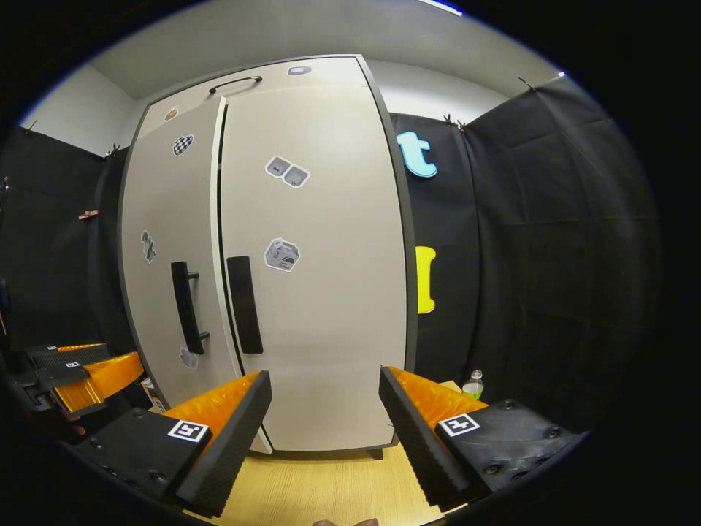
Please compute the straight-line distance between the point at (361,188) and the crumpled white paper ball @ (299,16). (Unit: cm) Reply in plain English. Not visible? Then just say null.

null

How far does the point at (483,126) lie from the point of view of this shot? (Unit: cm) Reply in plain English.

I'd say 82.2cm.

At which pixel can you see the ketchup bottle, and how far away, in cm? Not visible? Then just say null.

null

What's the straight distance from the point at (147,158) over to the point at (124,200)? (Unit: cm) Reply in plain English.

Roughly 10.0cm in a straight line.

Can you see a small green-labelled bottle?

Yes

